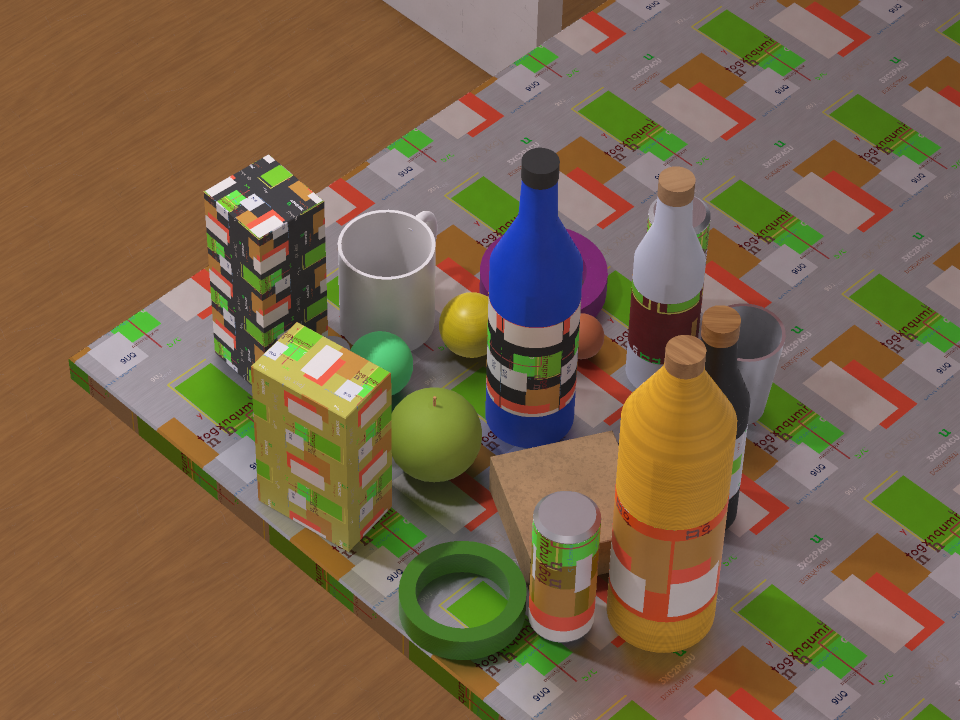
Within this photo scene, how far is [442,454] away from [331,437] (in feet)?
0.43

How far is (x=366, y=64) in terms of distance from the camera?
4.28 metres

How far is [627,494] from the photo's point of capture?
2352 mm

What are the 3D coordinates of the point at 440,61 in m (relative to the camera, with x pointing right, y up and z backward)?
(-0.055, 0.415, -4.288)

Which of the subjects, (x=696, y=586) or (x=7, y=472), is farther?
(x=7, y=472)

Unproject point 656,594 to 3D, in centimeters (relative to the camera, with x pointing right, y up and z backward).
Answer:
(13.8, -18.4, -241.3)

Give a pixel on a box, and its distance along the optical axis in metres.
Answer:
(323, 435), 2.443 metres

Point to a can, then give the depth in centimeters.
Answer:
(564, 566), 239.5 centimeters

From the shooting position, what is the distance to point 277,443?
2.49m

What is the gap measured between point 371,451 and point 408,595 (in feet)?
0.39

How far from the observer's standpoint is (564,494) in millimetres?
2402

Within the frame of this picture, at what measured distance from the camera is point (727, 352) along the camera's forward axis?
2.41 m

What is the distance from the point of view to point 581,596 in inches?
95.64

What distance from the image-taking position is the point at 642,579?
240.6cm

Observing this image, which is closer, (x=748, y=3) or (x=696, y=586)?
(x=696, y=586)

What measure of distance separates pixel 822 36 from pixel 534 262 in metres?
0.63

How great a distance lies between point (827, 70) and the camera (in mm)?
2937

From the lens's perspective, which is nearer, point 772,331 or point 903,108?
point 772,331

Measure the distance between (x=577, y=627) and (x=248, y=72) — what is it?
1.95m
